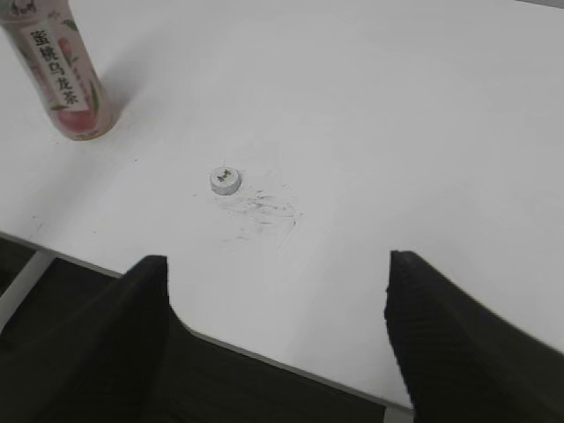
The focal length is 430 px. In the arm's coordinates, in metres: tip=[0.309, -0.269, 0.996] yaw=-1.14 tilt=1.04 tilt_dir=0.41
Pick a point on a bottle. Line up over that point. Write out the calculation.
Bottle: at (40, 26)
Spot straight below the gripper: (269, 417)
Gap right in the picture ≈ -0.194 m
Gap up in the picture ≈ 0.286 m
Picture right, in the arm's axes = (cos(yaw), sin(yaw)) = (cos(-1.14), sin(-1.14)) = (0.418, -0.909)
Picture up, in the arm's axes = (-sin(yaw), cos(yaw)) = (0.909, 0.418)
Move = gap right × picture right + gap up × picture up = -0.194 × (0.418, -0.909) + 0.286 × (0.909, 0.418) = (0.179, 0.296) m
Goal = tip + move = (0.309, -0.269) + (0.179, 0.296) = (0.488, 0.027) m
Distance to move = √(0.179² + 0.296²) = 0.346 m
Lined up before moving (within 0.02 m)? 0.346 ≥ 0.02, so no
